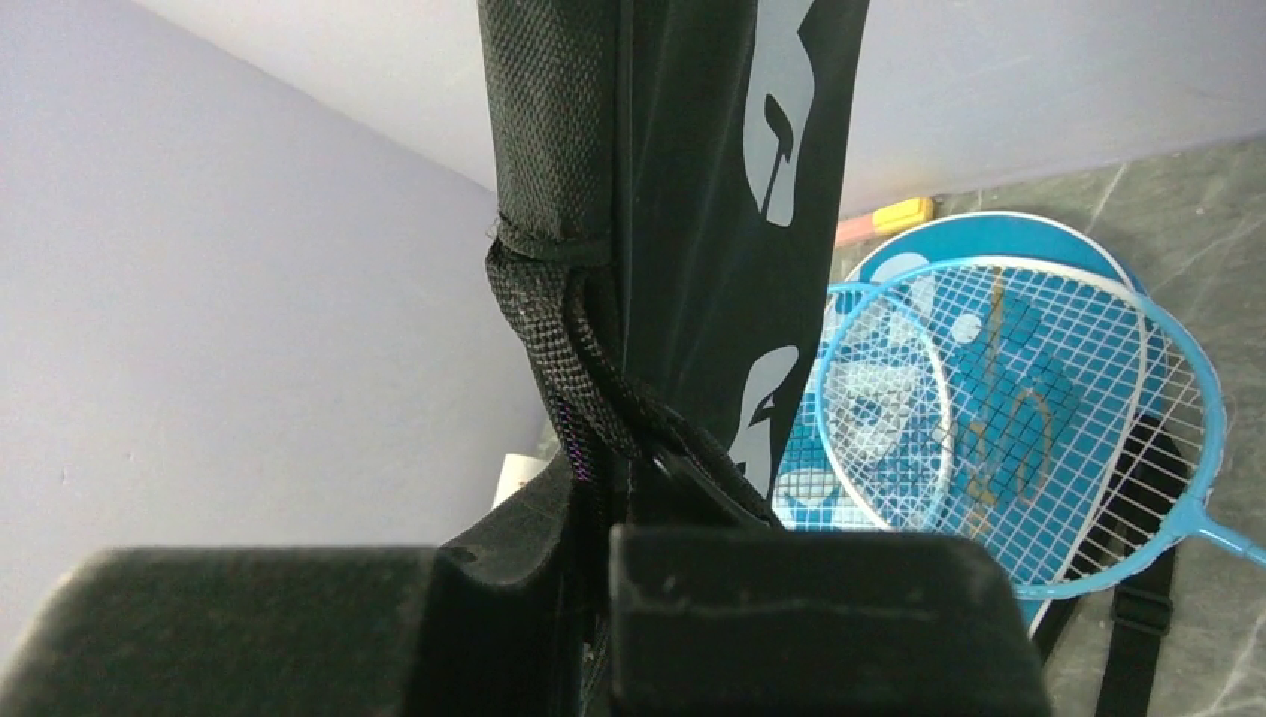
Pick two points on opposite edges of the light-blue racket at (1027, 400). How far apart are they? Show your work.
Actual span ~ 20.8 cm
Endpoints: (1004, 258), (1059, 598)
Span in pixels = sqrt((1059 - 1004)**2 + (598 - 258)**2) = 344 px
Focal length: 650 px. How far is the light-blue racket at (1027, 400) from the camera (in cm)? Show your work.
Distance = focal length * actual span / span in pixels = 650 * 20.8 / 344 = 39.3 cm
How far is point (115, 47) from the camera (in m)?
0.612
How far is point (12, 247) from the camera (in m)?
0.574
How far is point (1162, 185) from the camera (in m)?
0.388
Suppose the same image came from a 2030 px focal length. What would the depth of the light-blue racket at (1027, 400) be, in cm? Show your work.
Distance = focal length * actual span / span in pixels = 2030 * 20.8 / 344 = 122.7 cm
